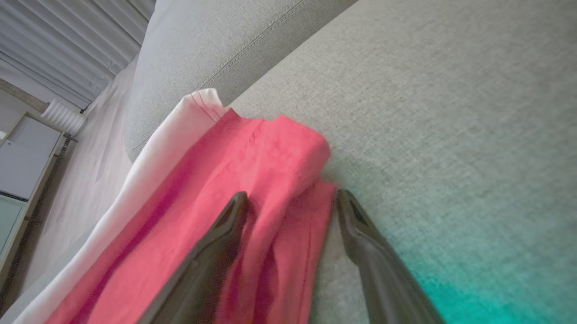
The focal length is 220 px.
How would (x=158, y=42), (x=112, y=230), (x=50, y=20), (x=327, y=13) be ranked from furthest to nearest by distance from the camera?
(x=50, y=20) > (x=158, y=42) > (x=327, y=13) > (x=112, y=230)

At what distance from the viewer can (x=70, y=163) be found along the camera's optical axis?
6.932ft

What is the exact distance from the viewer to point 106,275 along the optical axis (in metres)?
0.139

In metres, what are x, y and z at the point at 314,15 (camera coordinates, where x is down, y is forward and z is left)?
(-0.257, 0.342, -0.041)

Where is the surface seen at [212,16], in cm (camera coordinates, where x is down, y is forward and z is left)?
(-29.6, 39.4, 13.9)

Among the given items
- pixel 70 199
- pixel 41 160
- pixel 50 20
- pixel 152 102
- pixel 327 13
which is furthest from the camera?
pixel 50 20

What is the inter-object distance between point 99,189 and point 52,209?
0.889 metres

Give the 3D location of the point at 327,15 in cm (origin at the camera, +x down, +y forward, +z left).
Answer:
(-26.0, 34.6, -6.2)

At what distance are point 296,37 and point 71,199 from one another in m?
2.051

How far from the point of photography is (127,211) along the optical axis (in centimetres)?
14.0

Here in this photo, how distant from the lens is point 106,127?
1940 millimetres

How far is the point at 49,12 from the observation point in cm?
227.9

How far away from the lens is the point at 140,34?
2727mm

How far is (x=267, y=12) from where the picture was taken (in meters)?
0.339

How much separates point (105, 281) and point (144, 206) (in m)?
0.053

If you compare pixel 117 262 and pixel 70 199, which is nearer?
pixel 117 262

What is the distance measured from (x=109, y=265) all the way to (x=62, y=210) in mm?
2130

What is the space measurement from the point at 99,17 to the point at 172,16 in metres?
3.175

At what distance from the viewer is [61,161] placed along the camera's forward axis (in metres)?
2.384

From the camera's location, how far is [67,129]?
242.2 cm

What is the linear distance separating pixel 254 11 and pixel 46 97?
12.549 ft

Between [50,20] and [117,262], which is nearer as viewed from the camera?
[117,262]

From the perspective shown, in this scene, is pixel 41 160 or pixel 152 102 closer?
pixel 152 102
